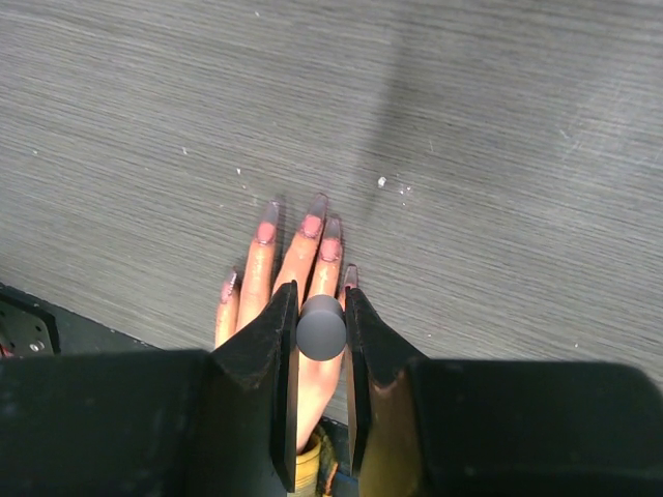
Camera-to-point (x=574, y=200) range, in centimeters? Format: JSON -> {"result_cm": 17.7}
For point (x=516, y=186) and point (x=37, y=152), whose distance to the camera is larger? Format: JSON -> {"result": "point (x=37, y=152)"}
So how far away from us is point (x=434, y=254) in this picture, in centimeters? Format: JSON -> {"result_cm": 20.9}
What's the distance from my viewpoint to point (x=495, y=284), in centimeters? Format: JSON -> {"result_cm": 20.7}
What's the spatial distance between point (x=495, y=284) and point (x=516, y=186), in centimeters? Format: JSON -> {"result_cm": 5.3}
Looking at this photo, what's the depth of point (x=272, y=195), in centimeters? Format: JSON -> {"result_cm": 22.2}
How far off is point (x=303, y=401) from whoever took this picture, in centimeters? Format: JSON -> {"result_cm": 24.8}
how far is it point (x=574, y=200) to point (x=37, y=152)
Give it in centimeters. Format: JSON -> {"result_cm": 31.4}
